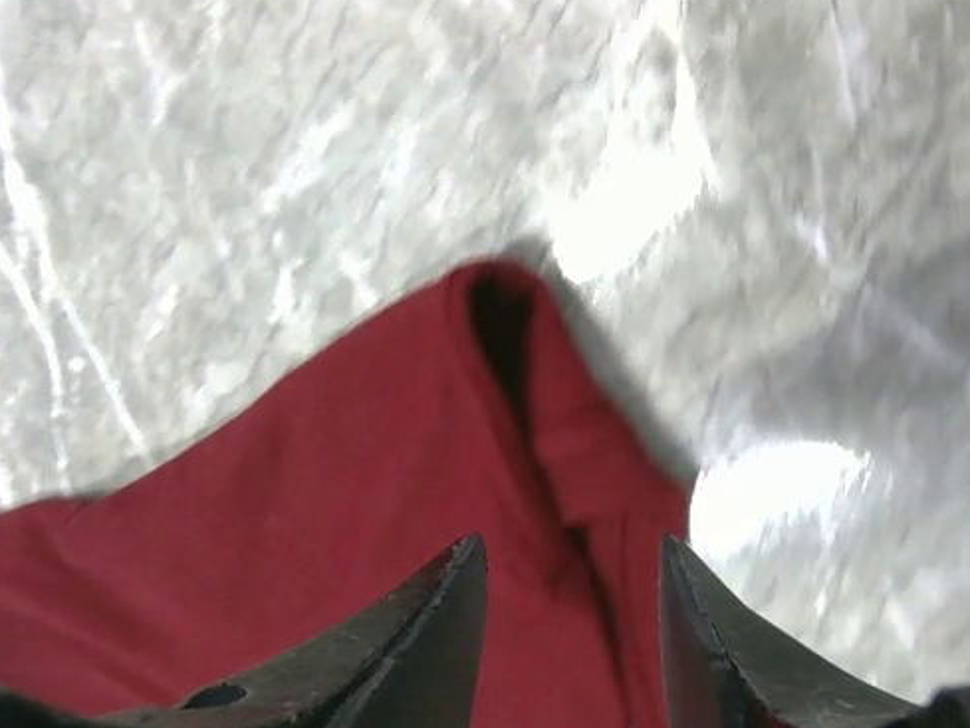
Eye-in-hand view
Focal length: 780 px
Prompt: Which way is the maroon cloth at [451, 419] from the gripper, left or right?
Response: Left.

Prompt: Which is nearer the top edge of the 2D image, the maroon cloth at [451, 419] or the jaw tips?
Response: The maroon cloth at [451, 419].

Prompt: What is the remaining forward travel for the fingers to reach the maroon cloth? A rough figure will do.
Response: Around 2 in.

